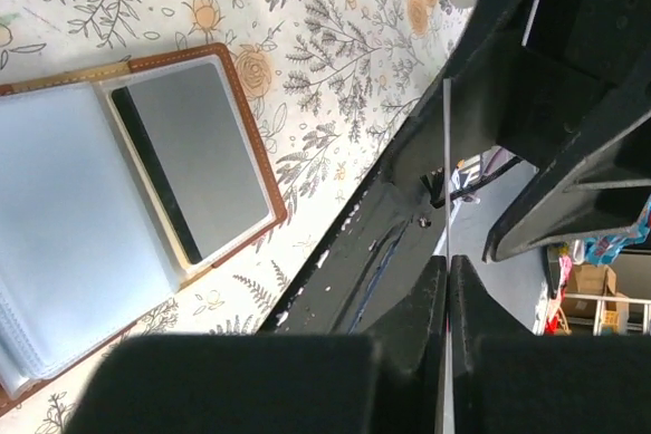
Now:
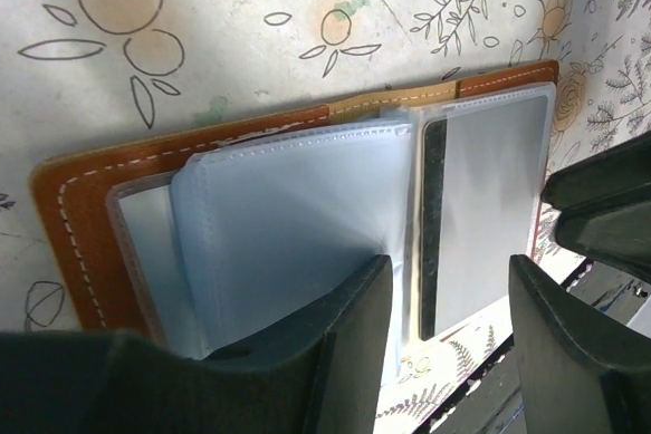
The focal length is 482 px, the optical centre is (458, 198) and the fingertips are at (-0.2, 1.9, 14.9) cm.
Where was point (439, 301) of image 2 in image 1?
[192, 230]
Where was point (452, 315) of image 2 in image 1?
[213, 240]
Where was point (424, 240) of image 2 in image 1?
[152, 181]
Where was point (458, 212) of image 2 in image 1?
[174, 155]
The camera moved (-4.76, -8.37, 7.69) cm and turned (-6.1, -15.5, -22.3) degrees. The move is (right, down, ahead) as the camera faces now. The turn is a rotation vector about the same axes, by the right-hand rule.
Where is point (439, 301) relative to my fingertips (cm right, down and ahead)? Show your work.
Same point in image 1: (192, 230)
Lens distortion: small
Corrected for the turn = (192, 230) rotated by (6.1, 15.5, 22.3) degrees = (355, 109)
Parallax in y = 109 - 301 = -192 px
Pixels from centre = 109 - 198 = -89 px
Depth = (focal length · move down - pixels from centre · move ahead) / parallax = (482 · (-8.37) - (-89) · 7.69) / (-192) = (-4034.34 - (-684.41)) / (-192) = -3349.93 / (-192) = 17.4 cm
Right of the camera = (x - centre x) · depth / focal length = (439 - 458) · 17.4 / 482 = -0.7 cm
Down from the camera = (y - centre y) · depth / focal length = (301 - 198) · 17.4 / 482 = 3.7 cm
Offset = (right, down, depth) - fingertips = (-0.7, 3.7, 17.4) - (-0.2, 1.9, 14.9) = (-0.5, 1.8, 2.5) cm
Would the fingertips close on that exact spot? no
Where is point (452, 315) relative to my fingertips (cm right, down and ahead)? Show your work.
Same point in image 1: (213, 240)
Lens distortion: small
Corrected for the turn = (213, 240) rotated by (6.1, 15.5, 22.3) degrees = (368, 124)
Parallax in y = 124 - 315 = -191 px
Pixels from centre = 124 - 198 = -74 px
Depth = (focal length · move down - pixels from centre · move ahead) / parallax = (482 · (-8.37) - (-74) · 7.69) / (-191) = (-4034.34 - (-569.06)) / (-191) = -3465.28 / (-191) = 18.1 cm
Right of the camera = (x - centre x) · depth / focal length = (452 - 458) · 18.1 / 482 = -0.2 cm
Down from the camera = (y - centre y) · depth / focal length = (315 - 198) · 18.1 / 482 = 4.4 cm
Offset = (right, down, depth) - fingertips = (-0.2, 4.4, 18.1) - (-0.2, 1.9, 14.9) = (0.0, 2.5, 3.2) cm
Would the fingertips close on that exact spot? no
